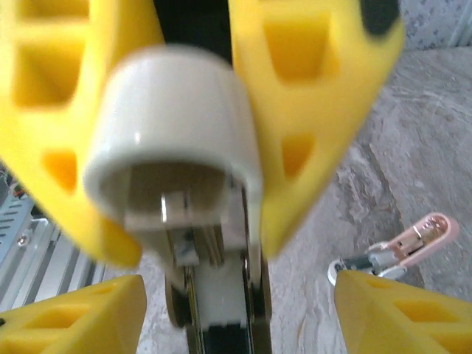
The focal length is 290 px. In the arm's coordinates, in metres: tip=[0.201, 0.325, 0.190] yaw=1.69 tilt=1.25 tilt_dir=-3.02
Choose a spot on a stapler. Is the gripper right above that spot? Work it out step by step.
Stapler: at (173, 133)
Where the gripper would land: (240, 286)
Gap right in the image ≈ -0.005 m
Gap up in the image ≈ -0.020 m (measured in the arm's xy plane; from this camera angle, the point appears above the landing spot)
Image right, in the arm's axes = (cos(yaw), sin(yaw)) = (cos(1.69), sin(1.69)) = (-0.119, 0.993)
Image up, in the arm's axes = (-sin(yaw), cos(yaw)) = (-0.993, -0.119)
Move = gap right × image right + gap up × image up = -0.005 × (-0.119, 0.993) + (-0.020) × (-0.993, -0.119) = (0.020, -0.003) m
Target = tip + move = (0.201, 0.325) + (0.020, -0.003) = (0.221, 0.322) m
Distance to move = √(0.020² + (-0.003)²) = 0.02022 m
Lined up (within 0.02 m)? 0.02022 ≥ 0.02, so no
